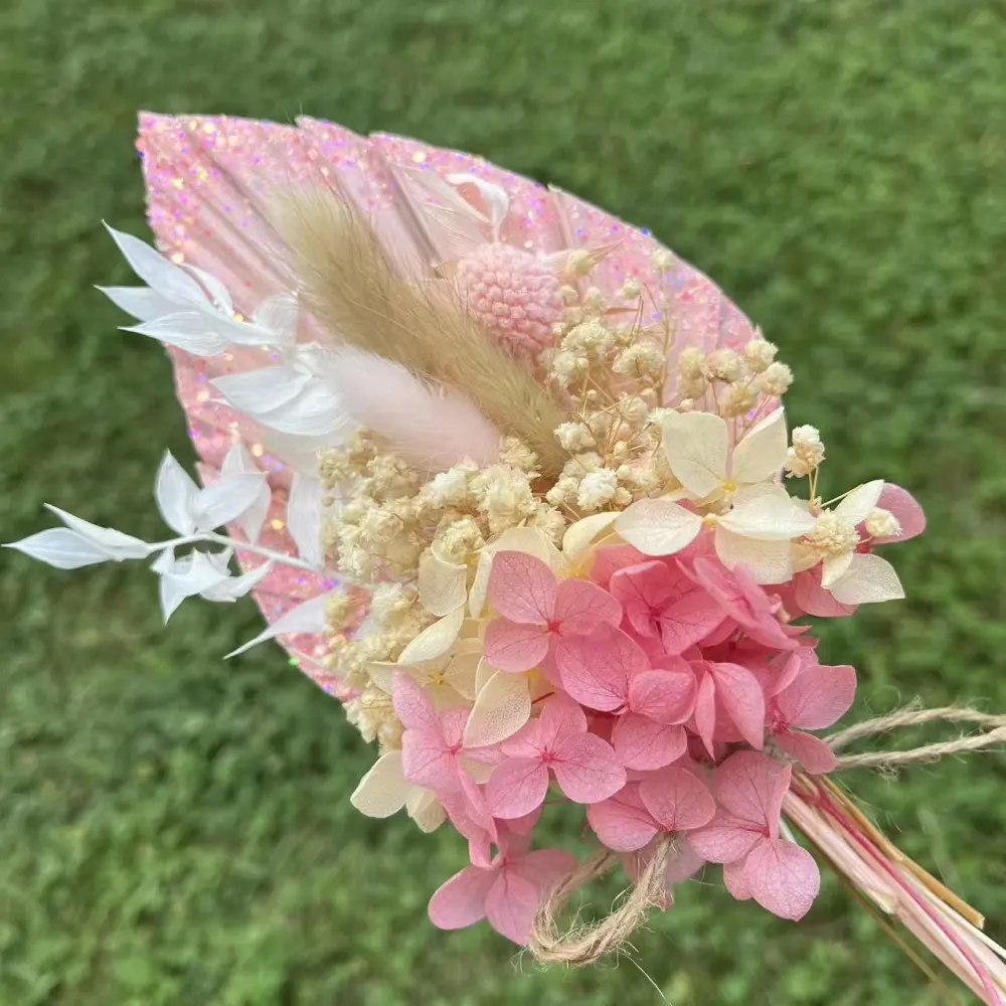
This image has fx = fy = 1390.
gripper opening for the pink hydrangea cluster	3.7 inches
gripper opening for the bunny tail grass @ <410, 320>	0.7 inches
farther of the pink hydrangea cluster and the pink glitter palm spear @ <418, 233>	the pink glitter palm spear
